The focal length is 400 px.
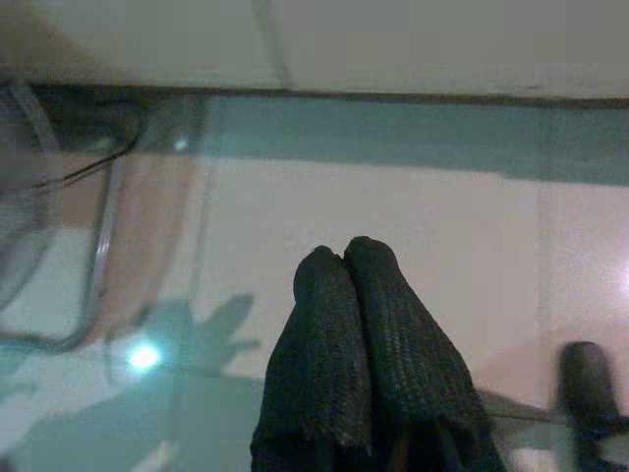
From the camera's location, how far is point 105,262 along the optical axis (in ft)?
2.263

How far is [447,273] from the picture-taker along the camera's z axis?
2.041 feet

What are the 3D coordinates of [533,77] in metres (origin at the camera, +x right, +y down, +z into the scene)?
(0.293, -0.216, 0.533)

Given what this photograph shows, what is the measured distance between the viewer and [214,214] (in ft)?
2.306

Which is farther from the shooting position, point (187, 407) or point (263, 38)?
point (187, 407)

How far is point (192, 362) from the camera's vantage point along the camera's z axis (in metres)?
0.657

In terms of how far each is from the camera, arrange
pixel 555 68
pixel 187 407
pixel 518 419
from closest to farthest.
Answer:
pixel 555 68
pixel 518 419
pixel 187 407

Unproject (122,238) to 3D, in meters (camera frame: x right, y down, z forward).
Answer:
(-0.353, 0.004, 0.713)

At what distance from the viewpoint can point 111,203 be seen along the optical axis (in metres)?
0.714

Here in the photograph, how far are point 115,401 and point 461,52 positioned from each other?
75.1cm

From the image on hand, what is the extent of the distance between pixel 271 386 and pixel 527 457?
2.177 ft

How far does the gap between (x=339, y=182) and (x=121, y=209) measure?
1.321 feet

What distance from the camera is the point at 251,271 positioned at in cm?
67.3

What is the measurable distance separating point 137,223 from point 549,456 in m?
0.759

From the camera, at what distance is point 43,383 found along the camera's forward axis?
0.684 m

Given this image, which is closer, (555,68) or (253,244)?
(555,68)

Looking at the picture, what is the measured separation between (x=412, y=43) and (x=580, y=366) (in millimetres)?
504

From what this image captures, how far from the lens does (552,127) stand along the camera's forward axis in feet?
2.076

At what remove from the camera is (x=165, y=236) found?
70.7cm

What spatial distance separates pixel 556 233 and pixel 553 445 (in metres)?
0.310

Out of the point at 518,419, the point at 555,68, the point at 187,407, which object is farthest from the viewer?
the point at 187,407

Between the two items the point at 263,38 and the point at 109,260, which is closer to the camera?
the point at 263,38

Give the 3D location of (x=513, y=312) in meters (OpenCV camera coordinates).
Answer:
(0.298, 0.116, 0.600)
